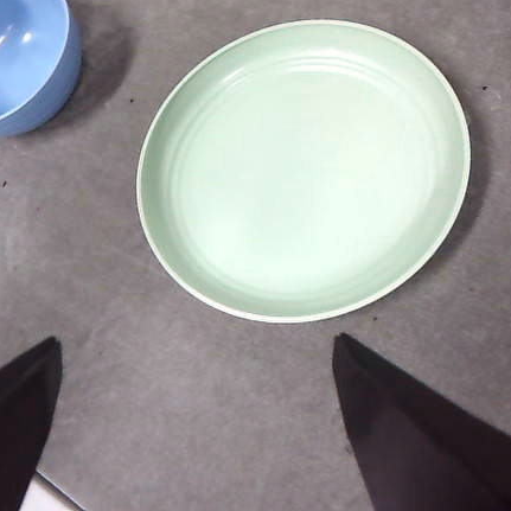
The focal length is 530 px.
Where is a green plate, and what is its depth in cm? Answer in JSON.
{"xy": [304, 167], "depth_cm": 34.8}
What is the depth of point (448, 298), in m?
0.30
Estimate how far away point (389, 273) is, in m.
0.30
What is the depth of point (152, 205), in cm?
35.6
